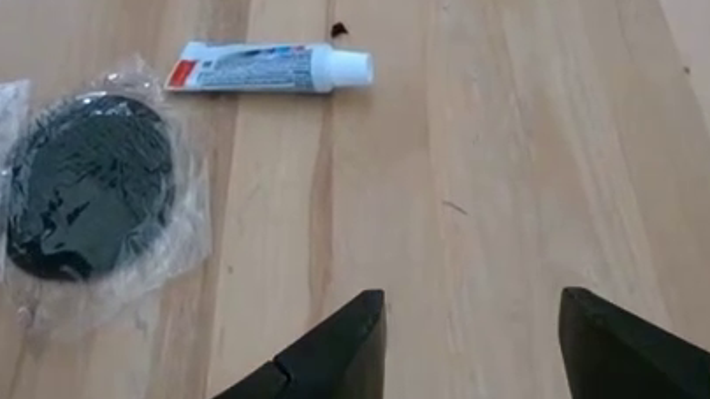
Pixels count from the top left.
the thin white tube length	0.10 m
